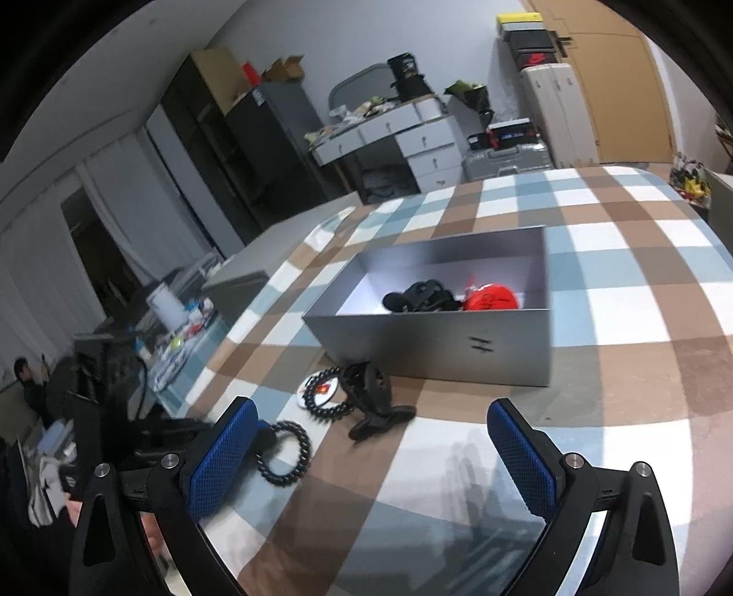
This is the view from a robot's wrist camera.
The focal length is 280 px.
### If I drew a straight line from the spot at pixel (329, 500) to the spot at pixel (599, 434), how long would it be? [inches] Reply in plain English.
The spot at pixel (599, 434) lies at a distance from the spot at pixel (329, 500) of about 6.8 inches.

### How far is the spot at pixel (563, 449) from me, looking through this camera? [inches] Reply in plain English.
Measured from the camera, the spot at pixel (563, 449) is 4.6 inches away.

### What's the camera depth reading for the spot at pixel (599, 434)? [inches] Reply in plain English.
From the lens, the spot at pixel (599, 434) is about 4.3 inches away.

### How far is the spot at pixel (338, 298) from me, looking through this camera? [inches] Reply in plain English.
The spot at pixel (338, 298) lies at roughly 10.2 inches from the camera.

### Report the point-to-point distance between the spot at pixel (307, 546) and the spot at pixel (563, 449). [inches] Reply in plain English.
The distance separating the spot at pixel (307, 546) and the spot at pixel (563, 449) is roughly 6.5 inches.

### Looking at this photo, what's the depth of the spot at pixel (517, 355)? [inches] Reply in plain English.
The estimated depth of the spot at pixel (517, 355) from the camera is 5.7 inches.

